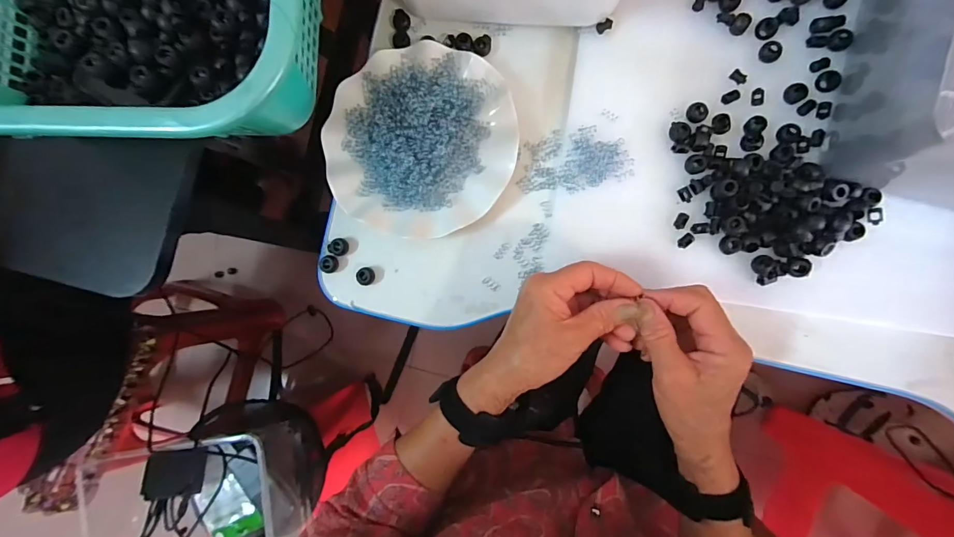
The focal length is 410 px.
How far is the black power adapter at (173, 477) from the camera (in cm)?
71.2
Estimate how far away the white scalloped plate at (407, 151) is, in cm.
39.0
